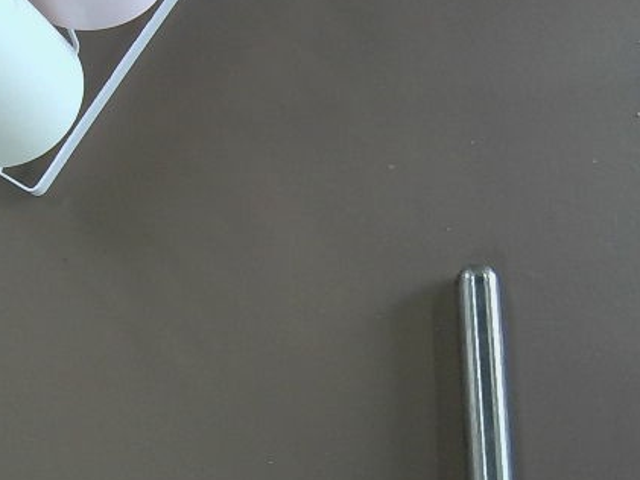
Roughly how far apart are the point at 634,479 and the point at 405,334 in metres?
0.154

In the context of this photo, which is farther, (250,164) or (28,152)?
(250,164)

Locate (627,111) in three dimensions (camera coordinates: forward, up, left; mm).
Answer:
(443, 78, -187)

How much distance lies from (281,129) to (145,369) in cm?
16.0

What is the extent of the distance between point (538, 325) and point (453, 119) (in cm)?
13.2

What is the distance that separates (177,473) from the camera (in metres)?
0.386

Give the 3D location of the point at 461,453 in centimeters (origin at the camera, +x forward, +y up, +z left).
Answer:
(40.6, -12.1, -8.0)

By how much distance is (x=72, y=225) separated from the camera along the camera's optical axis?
0.398 metres

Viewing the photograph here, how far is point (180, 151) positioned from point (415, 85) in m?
0.147

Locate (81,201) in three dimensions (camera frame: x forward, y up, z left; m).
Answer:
(0.400, 0.022, 0.137)

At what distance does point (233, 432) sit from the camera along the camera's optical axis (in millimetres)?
392

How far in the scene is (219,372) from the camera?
396 millimetres

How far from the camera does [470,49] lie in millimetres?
437

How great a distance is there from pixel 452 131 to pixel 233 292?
16.2 centimetres

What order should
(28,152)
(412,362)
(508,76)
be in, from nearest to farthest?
(28,152), (412,362), (508,76)

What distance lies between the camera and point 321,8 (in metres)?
0.431

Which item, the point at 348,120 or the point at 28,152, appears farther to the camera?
the point at 348,120

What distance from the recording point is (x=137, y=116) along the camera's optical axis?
0.410 m

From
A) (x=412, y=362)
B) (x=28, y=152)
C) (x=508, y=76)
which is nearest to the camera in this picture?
(x=28, y=152)

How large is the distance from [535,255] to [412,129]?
10.4cm

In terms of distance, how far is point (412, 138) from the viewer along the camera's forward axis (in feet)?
1.398

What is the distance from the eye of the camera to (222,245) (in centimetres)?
40.6
